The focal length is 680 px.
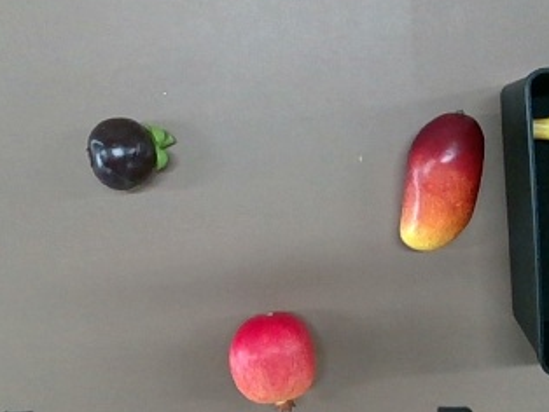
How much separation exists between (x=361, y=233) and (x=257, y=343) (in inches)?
5.36

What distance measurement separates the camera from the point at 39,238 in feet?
2.079

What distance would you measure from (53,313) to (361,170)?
1.041 ft

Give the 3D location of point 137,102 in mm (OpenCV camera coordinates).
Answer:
(-124, -94, 610)

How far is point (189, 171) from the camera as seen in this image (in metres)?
0.617

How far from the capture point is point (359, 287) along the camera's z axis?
0.628 m

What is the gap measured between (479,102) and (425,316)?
20.3 centimetres

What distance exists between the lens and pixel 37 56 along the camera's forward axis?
607mm

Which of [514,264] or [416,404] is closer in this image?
[514,264]

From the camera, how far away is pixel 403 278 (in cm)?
62.6

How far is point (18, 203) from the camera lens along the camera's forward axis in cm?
62.9

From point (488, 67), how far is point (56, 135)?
1.295 ft

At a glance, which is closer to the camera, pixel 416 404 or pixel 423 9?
pixel 423 9

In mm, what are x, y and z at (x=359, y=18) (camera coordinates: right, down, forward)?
(75, -167, 592)

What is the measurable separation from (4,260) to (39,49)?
0.199 m

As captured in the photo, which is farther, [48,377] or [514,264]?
[48,377]

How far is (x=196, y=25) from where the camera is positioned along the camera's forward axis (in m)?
0.597

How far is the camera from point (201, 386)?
0.649 metres

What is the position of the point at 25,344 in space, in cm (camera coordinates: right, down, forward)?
(-23.6, 13.1, 65.1)

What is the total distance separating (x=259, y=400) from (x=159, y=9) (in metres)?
0.353

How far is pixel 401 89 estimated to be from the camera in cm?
60.0
